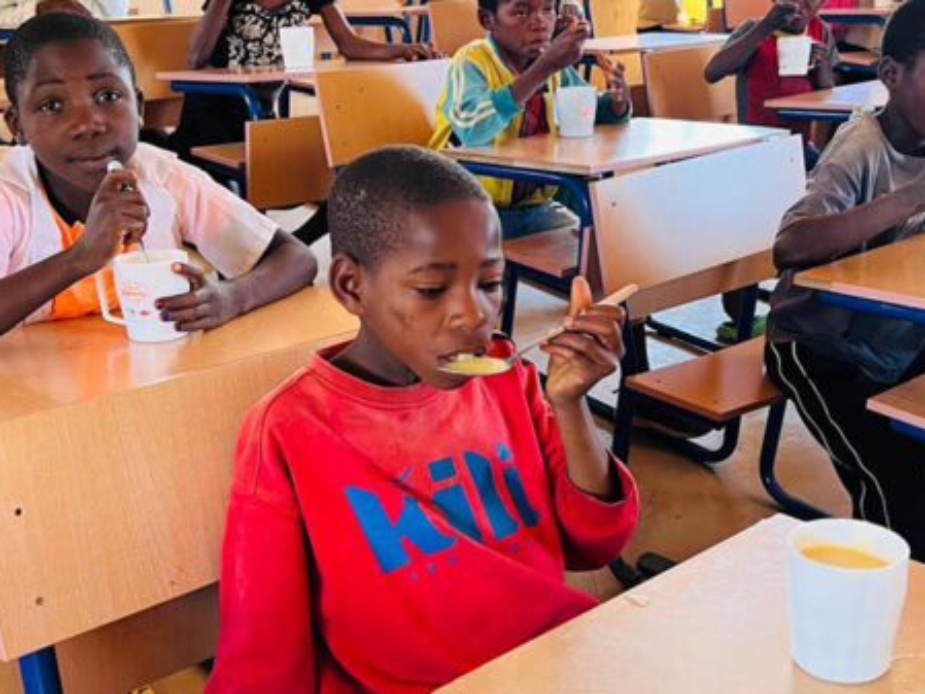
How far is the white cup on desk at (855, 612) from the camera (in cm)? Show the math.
Endpoints: (847, 518), (847, 684)
Actual size ≈ 11.5 cm
Apparent size = 684 − 518 = 166 px
Focal length ≈ 1190 px
Depth = focal length × actual size / apparent size = 1190 × 11.5 / 166 = 82.4 cm
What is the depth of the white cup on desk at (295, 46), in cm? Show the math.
Endpoints: (297, 26), (297, 72)
Actual size ≈ 15.2 cm
Apparent size = 72 − 26 = 46 px
Depth = focal length × actual size / apparent size = 1190 × 15.2 / 46 = 393.2 cm
